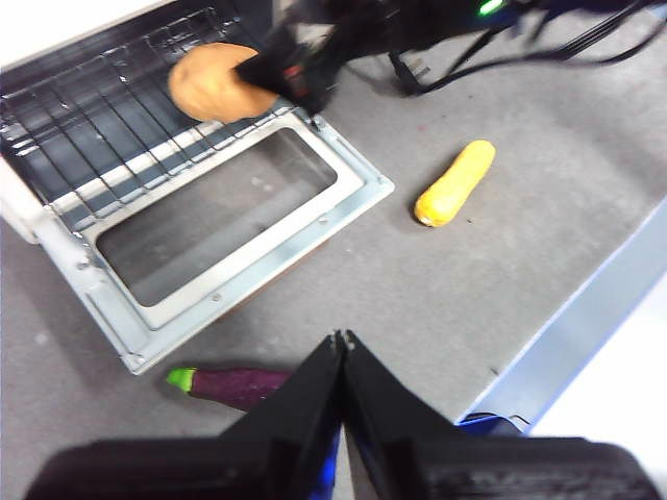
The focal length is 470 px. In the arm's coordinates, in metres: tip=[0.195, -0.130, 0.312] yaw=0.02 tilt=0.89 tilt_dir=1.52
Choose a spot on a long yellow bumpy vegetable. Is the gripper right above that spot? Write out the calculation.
Long yellow bumpy vegetable: at (453, 184)
Spot straight below the gripper: (314, 475)
Offset right in the picture: about 0.139 m
Offset up in the picture: about 0.273 m
Picture right, in the arm's axes = (cos(yaw), sin(yaw)) = (cos(0.02), sin(0.02)) = (1.000, 0.020)
Picture up, in the arm's axes = (-sin(yaw), cos(yaw)) = (-0.020, 1.000)
Move = offset right * picture right + offset up * picture up = 0.139 * (1.000, 0.020) + 0.273 * (-0.020, 1.000) = (0.134, 0.276) m
Target = tip + move = (0.195, -0.130) + (0.134, 0.276) = (0.329, 0.146) m
Length of the move = sqrt(0.134^2 + 0.276^2) = 0.307 m
Lined up (within 0.02 m)? 0.307 >= 0.02, so no
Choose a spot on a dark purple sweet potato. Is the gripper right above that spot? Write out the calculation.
Dark purple sweet potato: at (238, 384)
Spot straight below the gripper: (314, 475)
Offset right in the picture: about -0.064 m
Offset up in the picture: about 0.063 m
Picture right, in the arm's axes = (cos(yaw), sin(yaw)) = (cos(0.02), sin(0.02)) = (1.000, 0.020)
Picture up, in the arm's axes = (-sin(yaw), cos(yaw)) = (-0.020, 1.000)
Move = offset right * picture right + offset up * picture up = -0.064 * (1.000, 0.020) + 0.063 * (-0.020, 1.000) = (-0.065, 0.062) m
Target = tip + move = (0.195, -0.130) + (-0.065, 0.062) = (0.130, -0.068) m
Length of the move = sqrt((-0.065)^2 + 0.062^2) = 0.090 m
Lined up (within 0.02 m)? 0.090 >= 0.02, so no
